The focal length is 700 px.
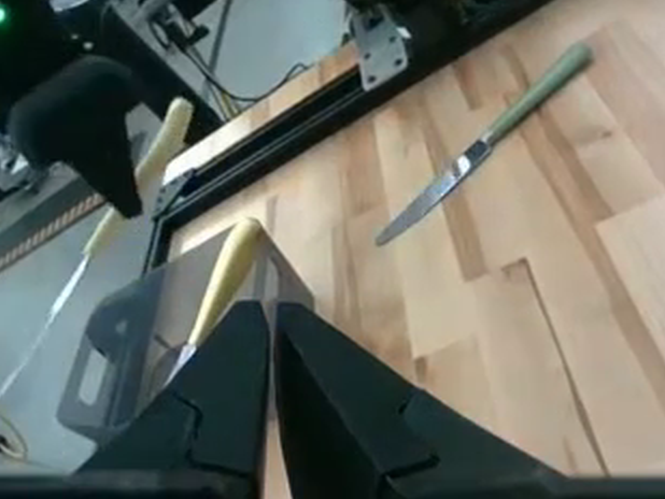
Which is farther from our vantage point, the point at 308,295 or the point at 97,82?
the point at 308,295

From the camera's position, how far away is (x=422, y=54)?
0.688 meters

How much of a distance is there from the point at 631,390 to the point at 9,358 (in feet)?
10.288

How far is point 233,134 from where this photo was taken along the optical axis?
0.868 metres

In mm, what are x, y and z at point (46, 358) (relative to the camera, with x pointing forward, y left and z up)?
(2832, 1214, -467)

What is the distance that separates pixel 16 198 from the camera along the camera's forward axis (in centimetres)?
457.2

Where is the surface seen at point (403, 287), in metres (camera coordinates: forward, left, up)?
(0.524, -0.048, -0.026)

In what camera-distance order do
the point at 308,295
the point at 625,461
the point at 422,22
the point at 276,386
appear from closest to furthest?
the point at 276,386 → the point at 625,461 → the point at 308,295 → the point at 422,22

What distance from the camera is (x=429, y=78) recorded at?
69.2cm

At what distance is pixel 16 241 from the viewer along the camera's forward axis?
4008mm

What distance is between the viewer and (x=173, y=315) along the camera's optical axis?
0.631m

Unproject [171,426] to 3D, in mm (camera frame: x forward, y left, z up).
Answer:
(65, 15, -17)

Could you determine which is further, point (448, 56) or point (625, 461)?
point (448, 56)

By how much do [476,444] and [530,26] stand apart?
640 mm

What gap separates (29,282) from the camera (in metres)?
3.480

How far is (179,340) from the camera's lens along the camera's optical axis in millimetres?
646

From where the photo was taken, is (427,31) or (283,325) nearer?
(283,325)

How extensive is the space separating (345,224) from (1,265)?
12.734ft

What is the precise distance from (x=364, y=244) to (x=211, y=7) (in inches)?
26.53

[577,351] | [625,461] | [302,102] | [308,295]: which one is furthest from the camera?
[302,102]

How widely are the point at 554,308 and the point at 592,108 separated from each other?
6.84 inches

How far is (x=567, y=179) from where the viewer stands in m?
0.501

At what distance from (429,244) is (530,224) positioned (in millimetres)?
75
